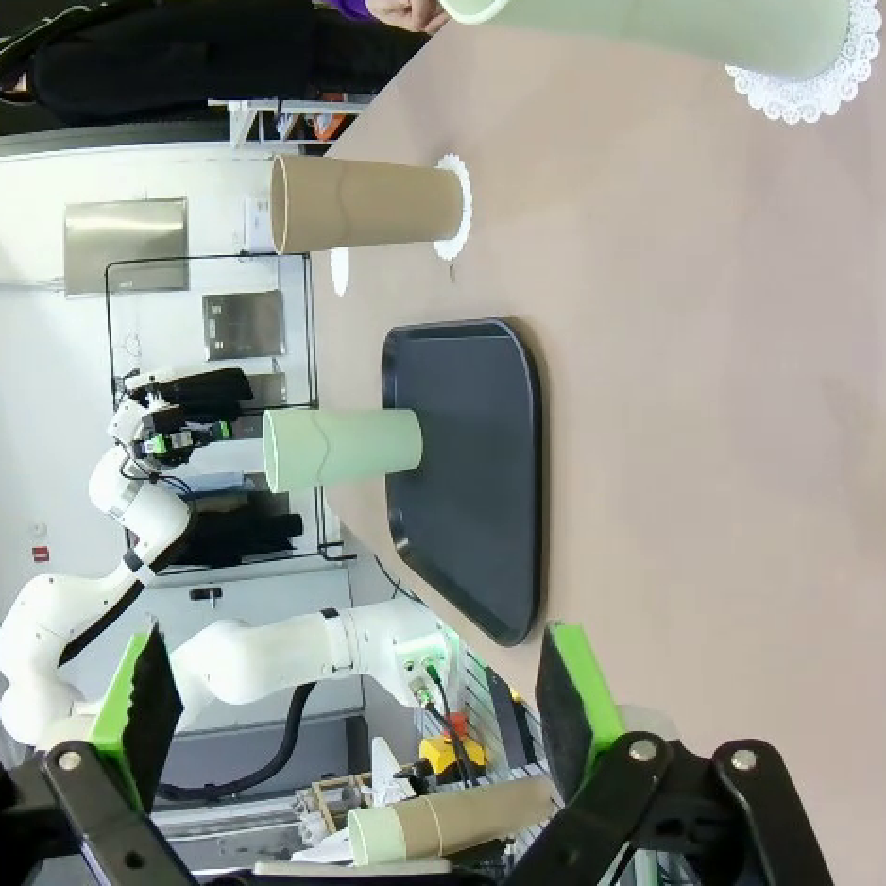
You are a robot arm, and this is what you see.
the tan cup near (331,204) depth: 53 cm
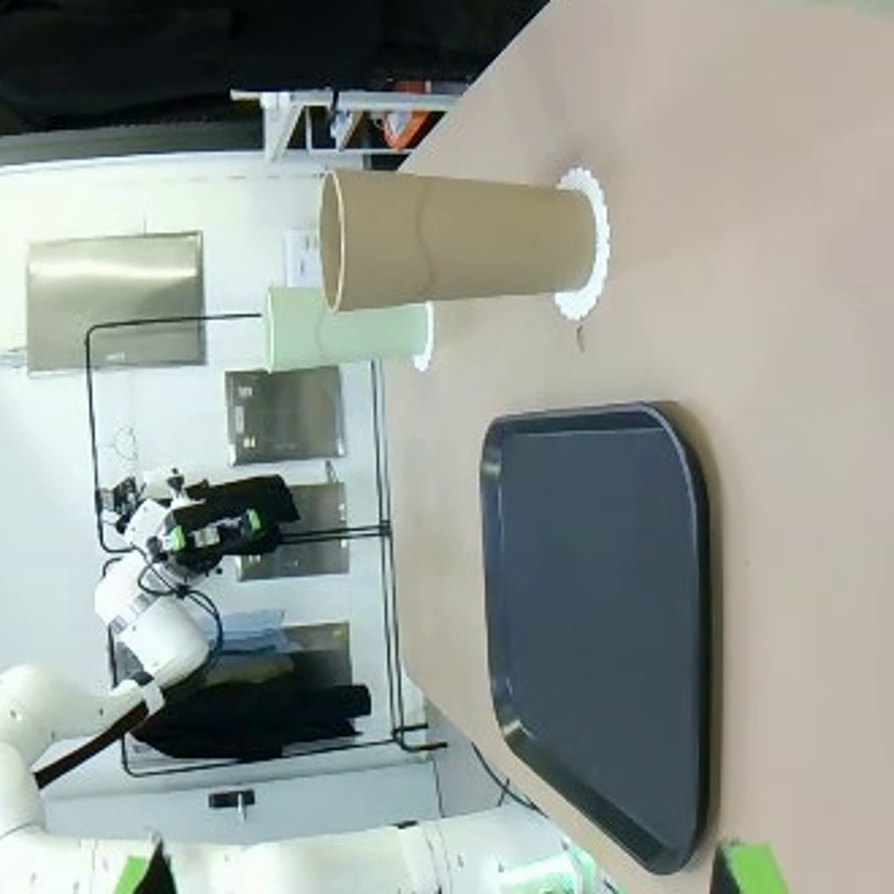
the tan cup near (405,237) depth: 53 cm
